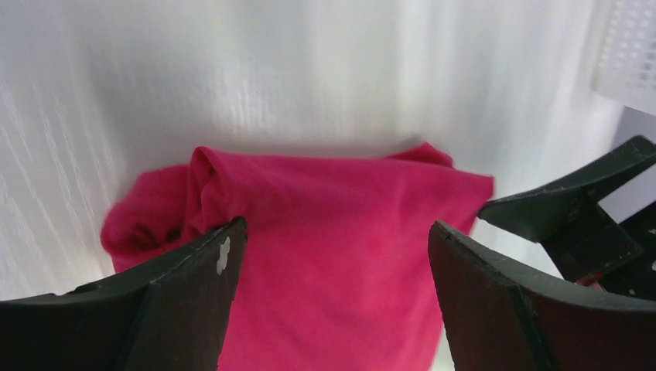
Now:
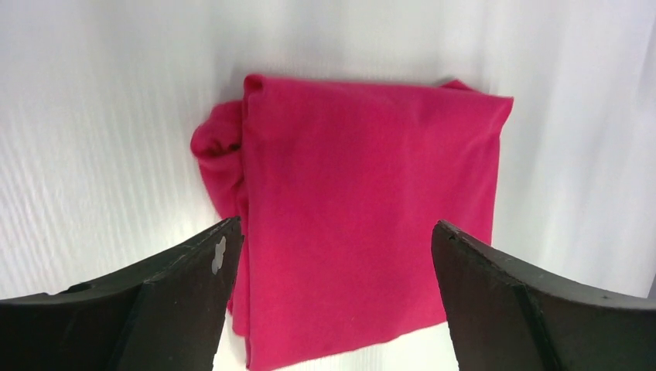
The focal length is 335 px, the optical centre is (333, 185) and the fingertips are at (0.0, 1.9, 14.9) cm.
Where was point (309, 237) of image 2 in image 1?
[262, 341]
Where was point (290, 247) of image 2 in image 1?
[240, 353]
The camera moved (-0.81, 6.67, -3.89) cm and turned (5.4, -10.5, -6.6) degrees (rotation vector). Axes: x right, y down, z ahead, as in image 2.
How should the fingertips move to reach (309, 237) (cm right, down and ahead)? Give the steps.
In image 1: (262, 341)
Lens distortion: small
Without the rotation = (262, 341) rotated by (-5.4, 10.5, 6.6) degrees = (303, 370)
Shift in y = 370 − 237 = 133 px
Pixels from centre = 370 − 185 = 185 px
Depth = (focal length × move down − pixels from centre × move ahead) / shift = (335 × 6.67 − 185 × (-3.89)) / 133 = (2234.45 − (-719.65)) / 133 = 2954.1 / 133 = 22.2 cm
Right of the camera = (x − centre x) × depth / focal length = (309 − 333) × 22.2 / 335 = -1.6 cm
Down from the camera = (y − centre y) × depth / focal length = (237 − 185) × 22.2 / 335 = 3.4 cm
Offset = (right, down, depth) − fingertips = (-1.6, 3.4, 22.2) − (0.0, 1.9, 14.9) = (-1.6, 1.5, 7.3) cm
Between the fingers? no
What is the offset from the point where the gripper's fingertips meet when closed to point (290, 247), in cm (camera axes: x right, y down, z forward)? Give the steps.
In image 1: (240, 353)
Lens distortion: small
Without the rotation = (240, 353) rotated by (-5.4, 10.5, 6.6) degrees = (280, 378)
Shift in y = 378 − 247 = 131 px
Pixels from centre = 378 − 185 = 193 px
Depth = (focal length × move down − pixels from centre × move ahead) / shift = (335 × 6.67 − 193 × (-3.89)) / 131 = (2234.45 − (-750.77)) / 131 = 2985.22 / 131 = 22.8 cm
Right of the camera = (x − centre x) × depth / focal length = (290 − 333) × 22.8 / 335 = -2.9 cm
Down from the camera = (y − centre y) × depth / focal length = (247 − 185) × 22.8 / 335 = 4.2 cm
Offset = (right, down, depth) − fingertips = (-2.9, 4.2, 22.8) − (0.0, 1.9, 14.9) = (-2.9, 2.3, 7.9) cm
Between the fingers? no
